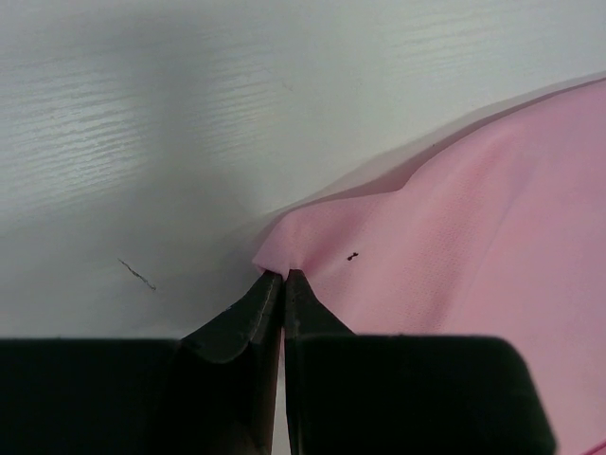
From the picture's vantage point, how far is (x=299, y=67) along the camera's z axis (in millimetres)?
132

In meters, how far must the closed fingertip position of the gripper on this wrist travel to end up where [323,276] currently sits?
0.016

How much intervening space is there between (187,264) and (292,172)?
2.08 inches

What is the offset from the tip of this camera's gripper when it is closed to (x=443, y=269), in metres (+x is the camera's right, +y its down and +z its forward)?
(0.072, 0.000, 0.019)

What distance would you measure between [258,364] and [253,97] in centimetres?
9.7

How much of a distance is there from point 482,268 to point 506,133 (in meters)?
0.064

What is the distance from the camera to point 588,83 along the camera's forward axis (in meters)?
0.173

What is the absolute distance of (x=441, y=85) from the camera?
0.495 ft

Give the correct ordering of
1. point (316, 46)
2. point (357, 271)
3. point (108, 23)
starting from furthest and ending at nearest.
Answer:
point (357, 271) → point (316, 46) → point (108, 23)

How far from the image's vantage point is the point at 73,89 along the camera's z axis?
11.3cm

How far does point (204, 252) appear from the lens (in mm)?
141

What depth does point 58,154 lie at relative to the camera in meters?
0.117

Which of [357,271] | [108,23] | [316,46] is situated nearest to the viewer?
[108,23]

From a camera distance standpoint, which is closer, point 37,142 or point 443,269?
point 37,142

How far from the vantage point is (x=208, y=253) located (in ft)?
0.463

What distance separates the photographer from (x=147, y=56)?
116mm

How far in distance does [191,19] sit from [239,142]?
4.1cm

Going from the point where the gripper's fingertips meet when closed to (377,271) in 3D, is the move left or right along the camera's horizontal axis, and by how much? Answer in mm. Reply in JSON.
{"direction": "right", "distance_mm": 39}

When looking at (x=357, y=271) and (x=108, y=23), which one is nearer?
(x=108, y=23)

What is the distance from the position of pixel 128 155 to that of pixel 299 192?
6.2 centimetres

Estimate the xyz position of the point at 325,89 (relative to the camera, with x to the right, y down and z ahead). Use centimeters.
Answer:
(1.0, -5.3, 13.7)

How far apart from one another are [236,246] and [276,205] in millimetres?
22

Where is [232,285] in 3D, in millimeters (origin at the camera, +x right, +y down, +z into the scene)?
(-26, 21, 148)

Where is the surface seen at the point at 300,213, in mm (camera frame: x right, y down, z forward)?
(1, -8, 143)

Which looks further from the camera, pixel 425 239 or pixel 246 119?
pixel 425 239

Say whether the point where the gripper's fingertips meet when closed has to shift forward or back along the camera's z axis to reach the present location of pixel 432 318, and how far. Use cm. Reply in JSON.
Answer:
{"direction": "forward", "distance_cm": 2.6}

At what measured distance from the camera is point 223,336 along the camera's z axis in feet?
0.262
